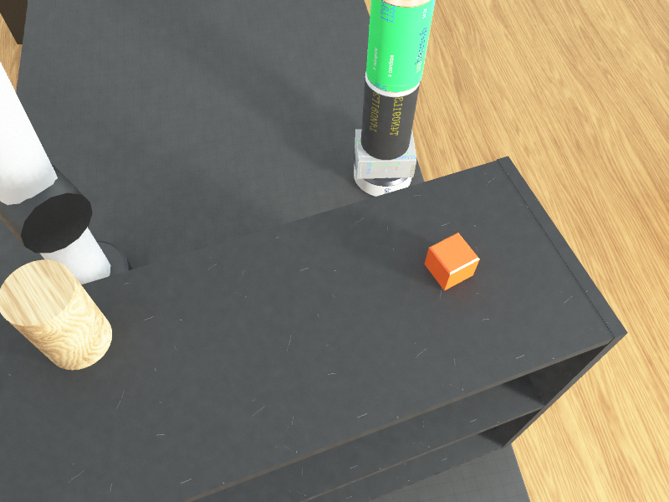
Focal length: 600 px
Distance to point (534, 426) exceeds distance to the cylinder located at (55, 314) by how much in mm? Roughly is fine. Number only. 1179
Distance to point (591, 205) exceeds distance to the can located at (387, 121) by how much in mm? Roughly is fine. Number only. 1143
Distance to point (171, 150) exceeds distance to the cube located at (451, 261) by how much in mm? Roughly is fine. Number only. 493
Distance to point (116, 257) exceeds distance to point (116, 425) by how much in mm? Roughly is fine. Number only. 389
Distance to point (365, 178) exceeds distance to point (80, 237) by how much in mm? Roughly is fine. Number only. 165
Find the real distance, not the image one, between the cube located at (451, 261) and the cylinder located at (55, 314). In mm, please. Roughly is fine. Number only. 248
